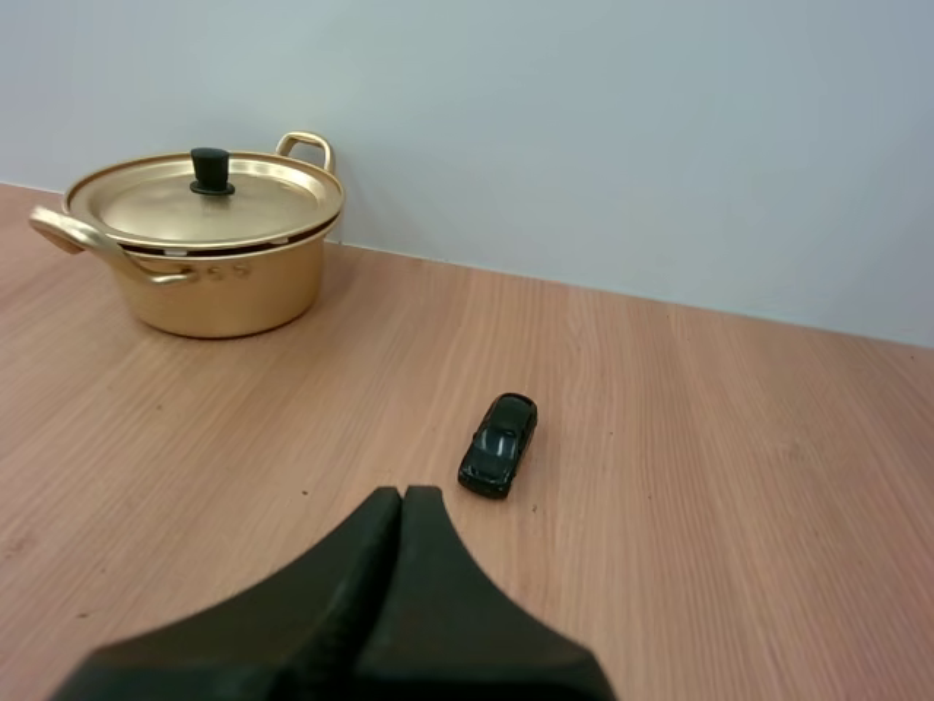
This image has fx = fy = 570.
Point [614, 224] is 2.3 inches above the table.
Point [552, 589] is 0.0 inches above the table.
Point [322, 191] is 2.9 inches above the table.
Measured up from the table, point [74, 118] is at 2.8 inches.
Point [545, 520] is 0.0 inches above the table.
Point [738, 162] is 4.7 inches above the table.
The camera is 8.7 inches above the table.
